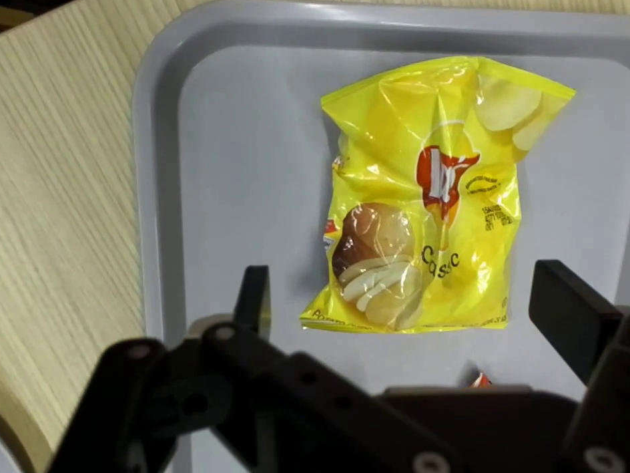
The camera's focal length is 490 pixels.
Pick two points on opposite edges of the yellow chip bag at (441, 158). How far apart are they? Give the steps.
True size ≈ 14.3 cm
Edge pixels: (424, 331), (451, 57)
Size in the image = √((451 − 424)² + (331 − 57)²) = 275 px
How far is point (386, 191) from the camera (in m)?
0.248
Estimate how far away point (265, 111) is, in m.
0.263
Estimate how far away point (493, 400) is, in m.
0.091
